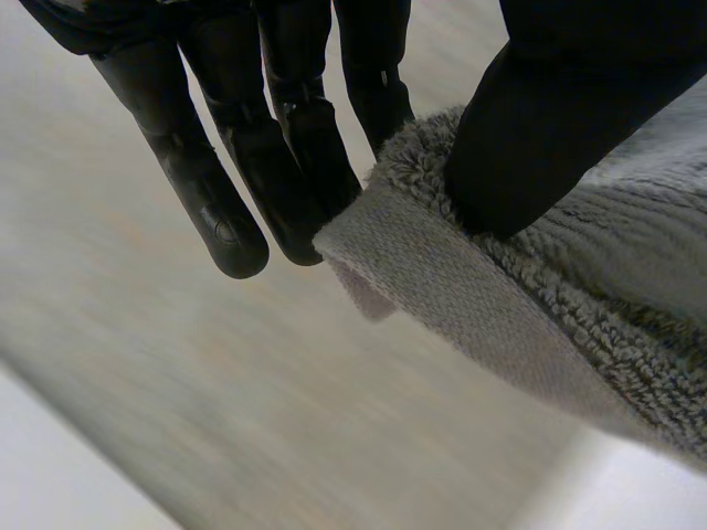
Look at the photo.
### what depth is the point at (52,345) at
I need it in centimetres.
52.6 centimetres

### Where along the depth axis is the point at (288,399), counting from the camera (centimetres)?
51.7 centimetres

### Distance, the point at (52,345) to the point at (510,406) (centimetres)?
56.0 centimetres

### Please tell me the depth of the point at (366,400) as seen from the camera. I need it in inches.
20.3 inches

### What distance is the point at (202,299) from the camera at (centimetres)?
52.9 centimetres

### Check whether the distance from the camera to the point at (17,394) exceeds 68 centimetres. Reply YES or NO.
NO

